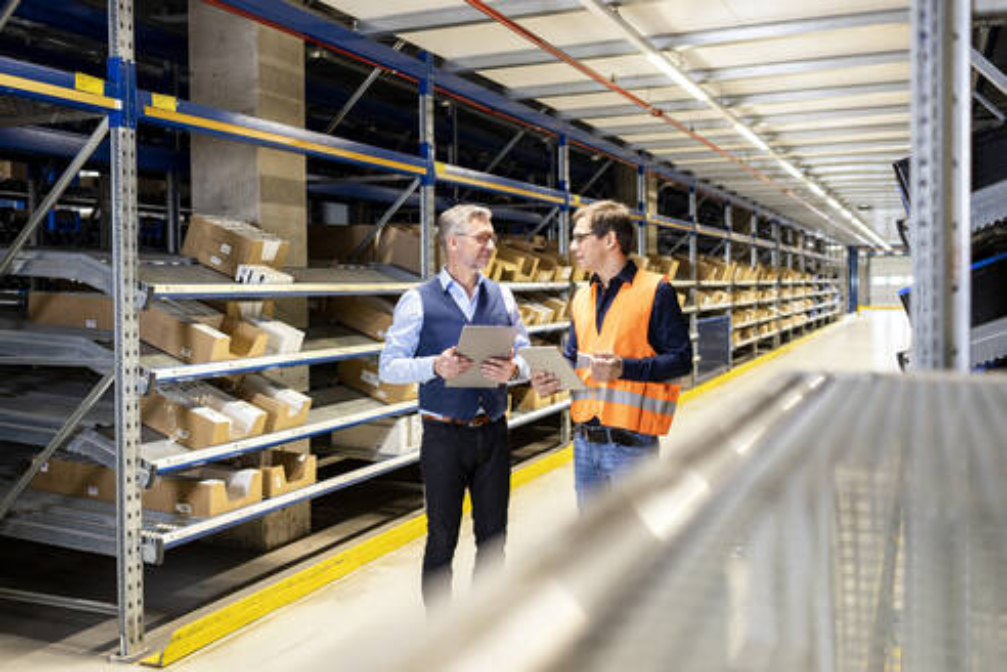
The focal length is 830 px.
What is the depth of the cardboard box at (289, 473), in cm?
471.1
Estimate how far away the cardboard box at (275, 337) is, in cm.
456.2
